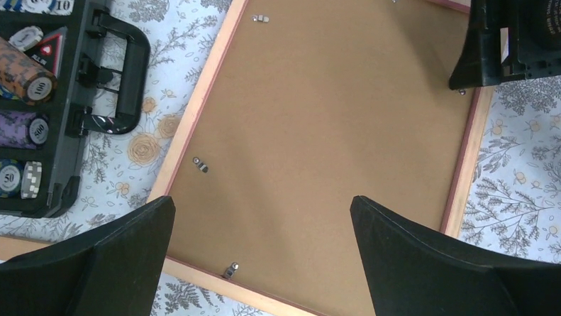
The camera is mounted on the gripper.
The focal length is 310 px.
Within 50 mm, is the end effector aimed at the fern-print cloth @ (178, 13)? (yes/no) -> no
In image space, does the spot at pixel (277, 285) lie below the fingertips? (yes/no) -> Yes.
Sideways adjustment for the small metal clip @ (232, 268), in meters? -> 0.038 m left to line up with the small metal clip @ (232, 268).
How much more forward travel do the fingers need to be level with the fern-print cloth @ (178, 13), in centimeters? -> Around 32.4 cm to go.
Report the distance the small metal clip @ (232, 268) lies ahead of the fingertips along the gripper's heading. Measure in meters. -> Roughly 0.046 m.
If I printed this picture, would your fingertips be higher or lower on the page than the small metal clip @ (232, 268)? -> The fingertips are higher in the picture.
